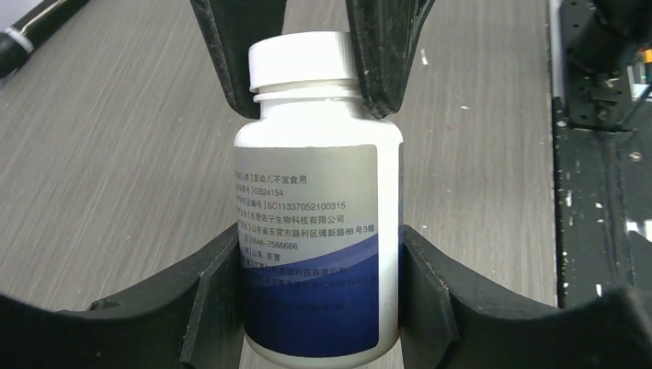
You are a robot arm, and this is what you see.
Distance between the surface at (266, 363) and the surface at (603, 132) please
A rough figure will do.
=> roughly 43cm
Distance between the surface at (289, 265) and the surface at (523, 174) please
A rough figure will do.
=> roughly 39cm
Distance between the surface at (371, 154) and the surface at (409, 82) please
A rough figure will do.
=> roughly 42cm
